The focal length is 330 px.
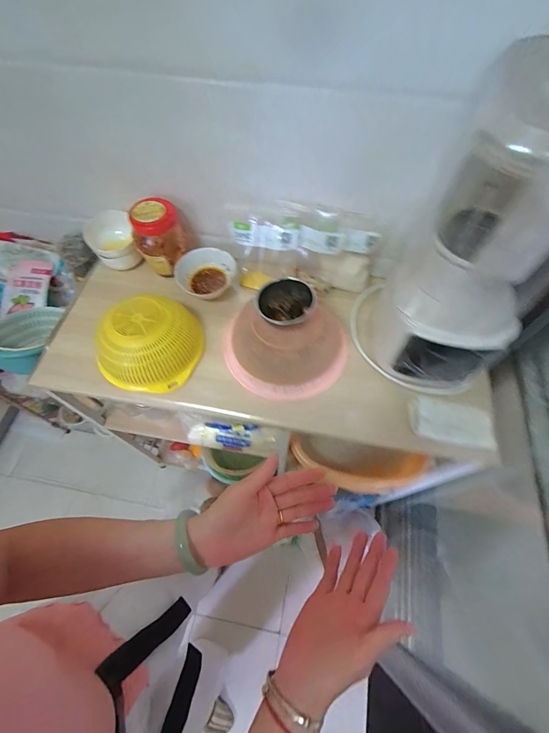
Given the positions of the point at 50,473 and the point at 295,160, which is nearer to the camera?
the point at 295,160

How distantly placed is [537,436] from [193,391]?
63.0cm

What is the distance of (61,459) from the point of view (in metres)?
1.398

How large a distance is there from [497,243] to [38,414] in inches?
63.86

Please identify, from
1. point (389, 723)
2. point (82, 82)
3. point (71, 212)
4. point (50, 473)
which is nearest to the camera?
point (82, 82)

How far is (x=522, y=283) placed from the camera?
1.352 ft

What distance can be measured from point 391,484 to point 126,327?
0.644m

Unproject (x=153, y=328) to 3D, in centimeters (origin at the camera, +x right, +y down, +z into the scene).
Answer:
(-21.9, -6.9, 59.0)

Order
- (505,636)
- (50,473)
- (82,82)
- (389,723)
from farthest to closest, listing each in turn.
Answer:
(50,473), (389,723), (505,636), (82,82)

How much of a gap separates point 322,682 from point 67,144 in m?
0.940

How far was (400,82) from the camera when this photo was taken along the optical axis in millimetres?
505

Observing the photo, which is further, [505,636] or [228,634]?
[228,634]

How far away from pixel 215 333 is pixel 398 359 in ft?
1.219

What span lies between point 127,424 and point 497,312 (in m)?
0.861

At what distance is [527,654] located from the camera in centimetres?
85.2

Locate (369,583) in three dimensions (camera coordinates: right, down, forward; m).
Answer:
(0.107, 0.244, 0.368)

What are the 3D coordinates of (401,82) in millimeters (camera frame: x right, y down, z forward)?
(196, -439, 504)

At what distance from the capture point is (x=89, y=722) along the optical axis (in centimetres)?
27.9

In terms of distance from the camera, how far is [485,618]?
0.972m

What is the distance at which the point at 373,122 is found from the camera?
561 mm

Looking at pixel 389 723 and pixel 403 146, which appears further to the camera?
pixel 389 723

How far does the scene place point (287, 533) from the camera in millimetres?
398

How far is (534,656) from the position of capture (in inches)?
33.09
